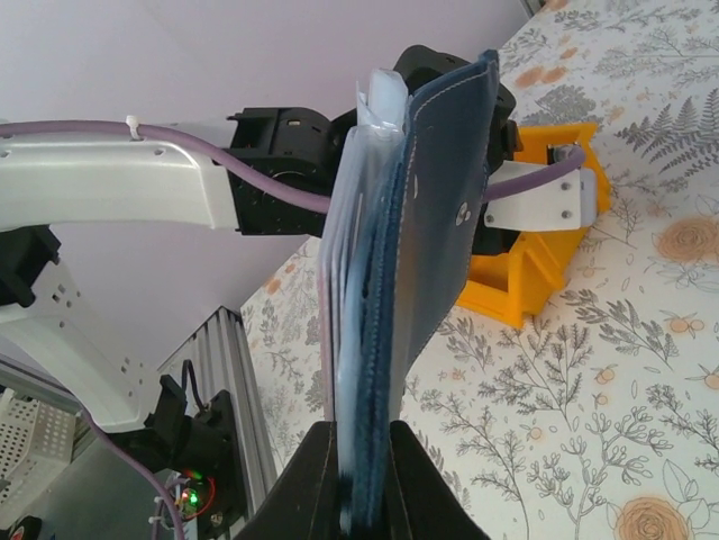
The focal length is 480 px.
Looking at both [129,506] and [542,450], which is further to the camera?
[129,506]

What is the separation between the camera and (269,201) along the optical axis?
0.961 feet

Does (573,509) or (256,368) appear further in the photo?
(256,368)

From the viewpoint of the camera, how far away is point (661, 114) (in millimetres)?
471

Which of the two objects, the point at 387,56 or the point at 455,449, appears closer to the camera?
the point at 455,449

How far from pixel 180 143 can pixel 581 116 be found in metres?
0.450

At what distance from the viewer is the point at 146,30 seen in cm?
62.8

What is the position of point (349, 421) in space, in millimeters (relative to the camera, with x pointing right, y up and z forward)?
(-2, -25, 79)

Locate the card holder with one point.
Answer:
(424, 215)

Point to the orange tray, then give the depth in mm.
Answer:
[536,276], 400 mm

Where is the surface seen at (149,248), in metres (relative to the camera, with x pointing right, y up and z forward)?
(-0.336, 0.035, 0.769)

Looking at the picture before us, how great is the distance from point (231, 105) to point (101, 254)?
0.309 metres

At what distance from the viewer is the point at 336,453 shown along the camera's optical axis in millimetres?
78

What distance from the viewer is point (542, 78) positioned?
635 millimetres

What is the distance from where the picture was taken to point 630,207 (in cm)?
43.1

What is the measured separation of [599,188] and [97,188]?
396mm

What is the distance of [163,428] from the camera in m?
0.509

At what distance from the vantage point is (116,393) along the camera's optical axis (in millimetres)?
455

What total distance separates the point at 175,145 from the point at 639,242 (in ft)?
1.213
